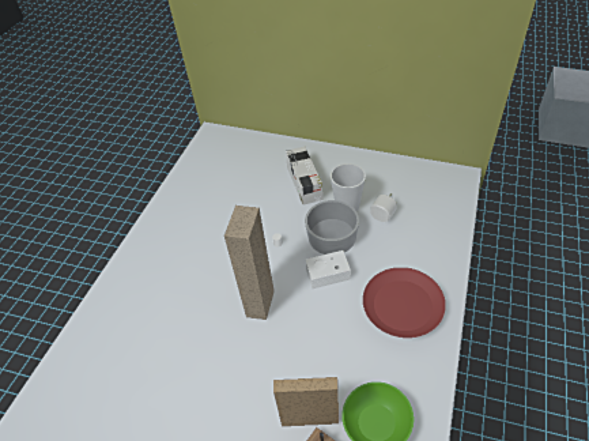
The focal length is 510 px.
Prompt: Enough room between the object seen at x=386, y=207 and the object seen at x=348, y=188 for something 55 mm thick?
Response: no

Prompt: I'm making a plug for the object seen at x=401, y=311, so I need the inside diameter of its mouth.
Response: 137 mm

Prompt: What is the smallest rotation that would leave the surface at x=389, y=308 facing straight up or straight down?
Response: 0°

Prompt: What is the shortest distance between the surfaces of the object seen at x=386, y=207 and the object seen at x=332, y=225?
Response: 40 mm

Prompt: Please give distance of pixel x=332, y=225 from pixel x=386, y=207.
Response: 111 mm

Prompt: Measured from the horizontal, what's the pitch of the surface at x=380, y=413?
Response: 1°

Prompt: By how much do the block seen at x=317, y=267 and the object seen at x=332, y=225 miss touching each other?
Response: 11 mm

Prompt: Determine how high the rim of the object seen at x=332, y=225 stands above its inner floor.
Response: 45 mm

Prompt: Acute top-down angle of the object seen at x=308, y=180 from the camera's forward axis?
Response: 12°

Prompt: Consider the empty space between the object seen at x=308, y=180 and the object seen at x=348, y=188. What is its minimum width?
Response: 23 mm

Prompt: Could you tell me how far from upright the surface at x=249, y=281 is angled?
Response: 0°

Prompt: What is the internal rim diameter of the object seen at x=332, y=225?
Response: 91 mm

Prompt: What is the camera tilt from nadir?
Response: 41°

